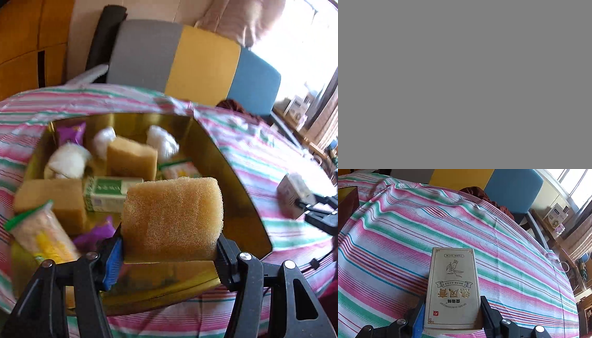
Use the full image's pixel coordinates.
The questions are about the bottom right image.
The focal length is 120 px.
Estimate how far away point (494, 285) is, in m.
0.21
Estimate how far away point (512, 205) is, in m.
0.72
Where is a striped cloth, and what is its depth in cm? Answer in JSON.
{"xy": [514, 267], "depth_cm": 26.9}
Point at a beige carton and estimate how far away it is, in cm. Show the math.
Pixel: (453, 288)
Edge pixels: (426, 291), (478, 287)
Size in the image = sqrt((478 - 426)^2 + (291 - 287)^2) = 52 px
Real size ≈ 5.2 cm
Distance = focal length * real size / size in the image = 120 * 5.2 / 52 = 12.0 cm
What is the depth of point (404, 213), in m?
0.22
